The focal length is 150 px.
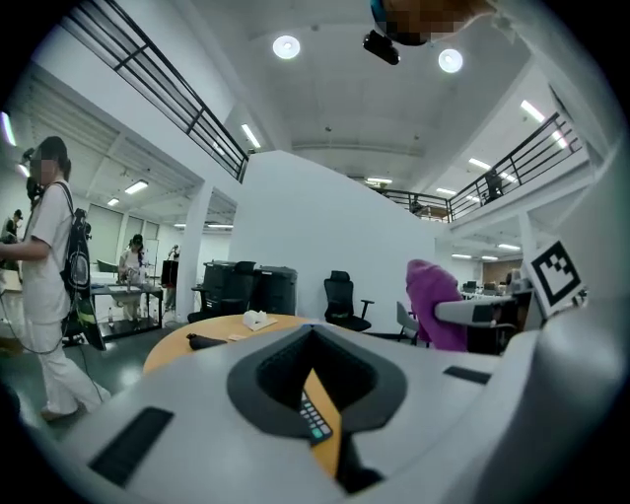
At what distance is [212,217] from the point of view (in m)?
4.381

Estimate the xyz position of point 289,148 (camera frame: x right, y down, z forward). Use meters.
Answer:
(-1.006, -4.135, 5.170)

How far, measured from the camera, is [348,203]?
2.613m

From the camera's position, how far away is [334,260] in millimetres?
2514

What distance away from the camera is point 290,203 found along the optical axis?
8.848 ft

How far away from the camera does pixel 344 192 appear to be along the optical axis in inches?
103.96

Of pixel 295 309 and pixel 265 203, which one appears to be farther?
pixel 265 203

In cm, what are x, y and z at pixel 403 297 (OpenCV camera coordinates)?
(159.4, 81.6, 239.5)

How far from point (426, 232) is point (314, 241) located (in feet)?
7.154

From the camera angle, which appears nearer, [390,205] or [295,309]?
[295,309]

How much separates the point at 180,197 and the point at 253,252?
8.119 feet

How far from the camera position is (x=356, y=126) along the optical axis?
4.156 meters

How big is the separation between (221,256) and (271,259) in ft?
12.287

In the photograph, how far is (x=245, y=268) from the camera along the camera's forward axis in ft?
5.801

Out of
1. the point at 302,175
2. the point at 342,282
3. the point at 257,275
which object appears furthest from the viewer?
the point at 302,175

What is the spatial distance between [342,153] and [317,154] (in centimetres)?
104.2

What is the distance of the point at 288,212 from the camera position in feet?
8.788
